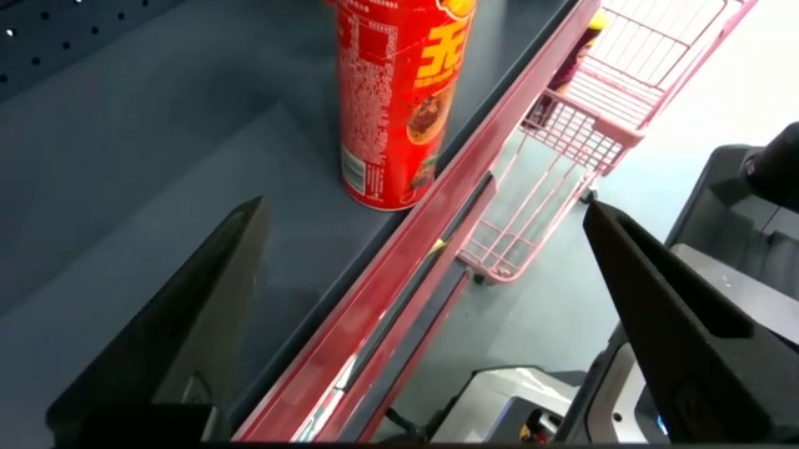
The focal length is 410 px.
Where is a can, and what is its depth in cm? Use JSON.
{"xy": [403, 36], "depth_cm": 17.7}
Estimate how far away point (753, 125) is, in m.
1.661
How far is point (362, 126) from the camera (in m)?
0.226
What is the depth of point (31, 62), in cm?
29.5
